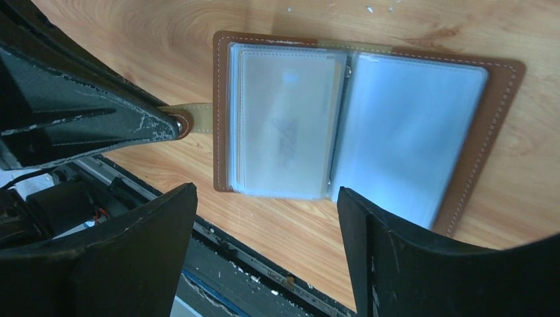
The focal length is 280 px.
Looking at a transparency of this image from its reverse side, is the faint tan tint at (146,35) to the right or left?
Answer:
Right
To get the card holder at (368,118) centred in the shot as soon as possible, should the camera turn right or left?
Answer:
Right
